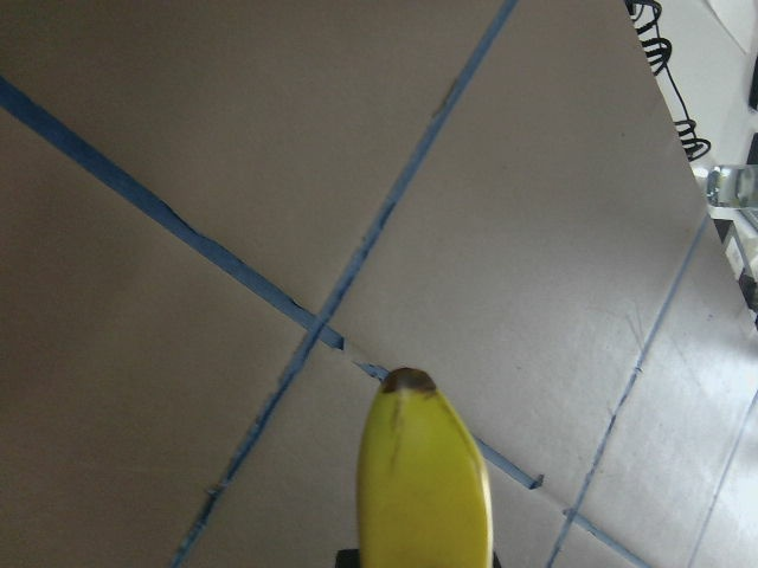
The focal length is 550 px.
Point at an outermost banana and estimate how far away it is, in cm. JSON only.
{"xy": [424, 515], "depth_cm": 16.8}
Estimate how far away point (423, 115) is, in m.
0.387
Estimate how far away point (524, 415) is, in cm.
54.4
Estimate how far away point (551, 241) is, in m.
0.523
